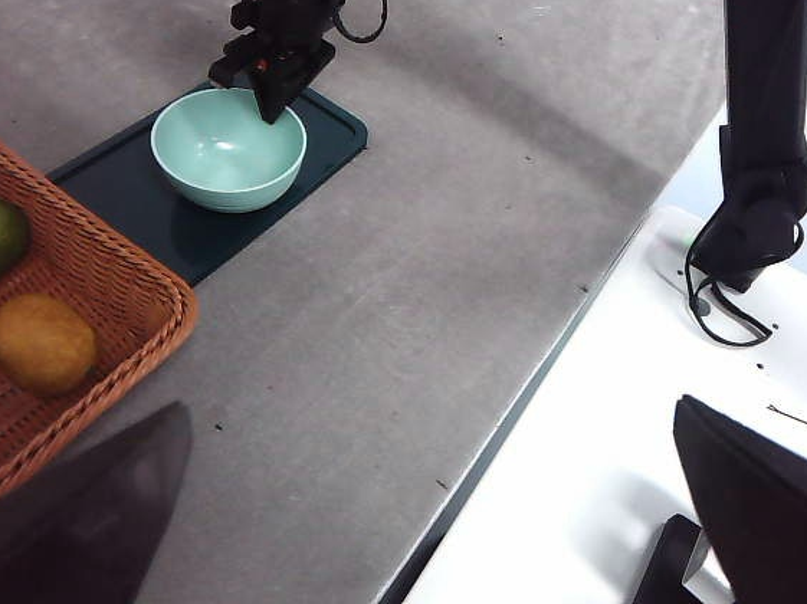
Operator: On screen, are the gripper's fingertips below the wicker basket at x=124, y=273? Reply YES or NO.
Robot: YES.
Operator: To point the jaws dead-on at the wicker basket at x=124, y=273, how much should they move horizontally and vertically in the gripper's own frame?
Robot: You'd move 0.214 m left and 0.096 m down.
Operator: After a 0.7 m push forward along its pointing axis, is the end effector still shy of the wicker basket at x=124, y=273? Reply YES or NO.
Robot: NO
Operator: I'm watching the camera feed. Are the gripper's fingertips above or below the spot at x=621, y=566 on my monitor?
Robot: The gripper's fingertips appear above the spot at x=621, y=566 in the photo.
